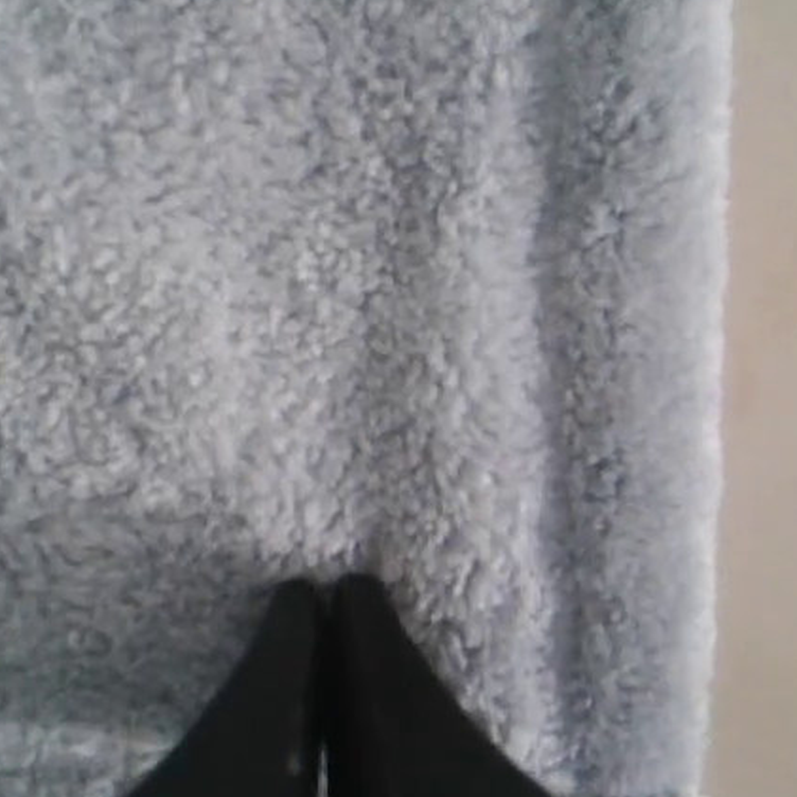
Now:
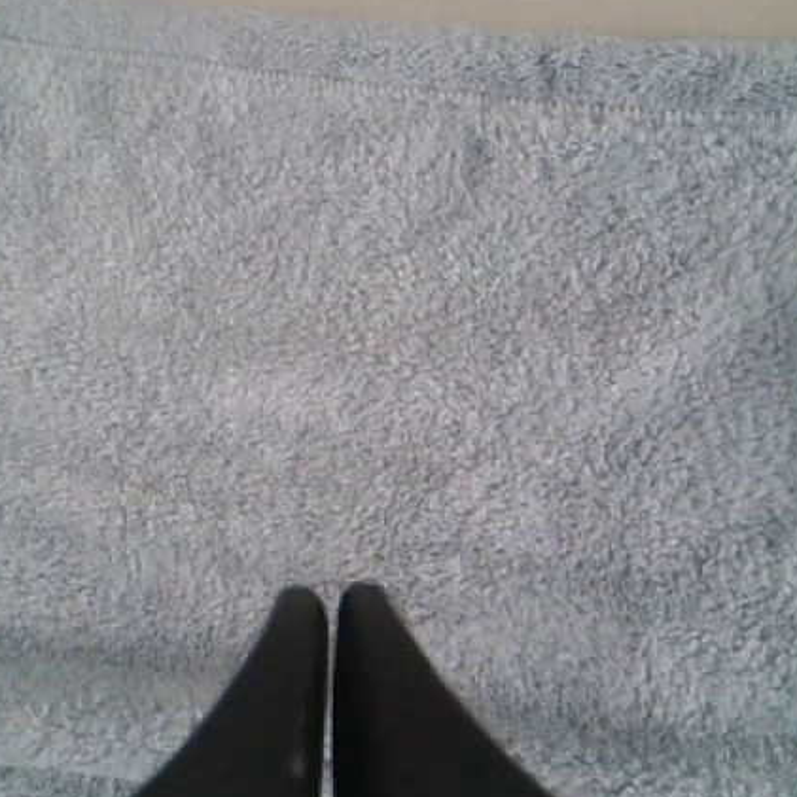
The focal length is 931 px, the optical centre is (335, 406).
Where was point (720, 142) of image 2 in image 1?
out of view
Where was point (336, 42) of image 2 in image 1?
out of view
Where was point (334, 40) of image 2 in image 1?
out of view
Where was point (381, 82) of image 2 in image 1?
out of view
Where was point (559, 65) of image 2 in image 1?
out of view
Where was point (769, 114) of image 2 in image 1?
out of view
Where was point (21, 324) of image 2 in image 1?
out of view
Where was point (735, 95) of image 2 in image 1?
out of view
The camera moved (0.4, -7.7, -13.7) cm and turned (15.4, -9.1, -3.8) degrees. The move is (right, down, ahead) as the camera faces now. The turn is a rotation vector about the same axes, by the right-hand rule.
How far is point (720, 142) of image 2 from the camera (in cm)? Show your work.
In image 1: out of view, so can't triangulate
Estimated depth ≈ 23.5 cm
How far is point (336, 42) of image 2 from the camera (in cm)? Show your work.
In image 1: out of view, so can't triangulate
Estimated depth ≈ 27.0 cm
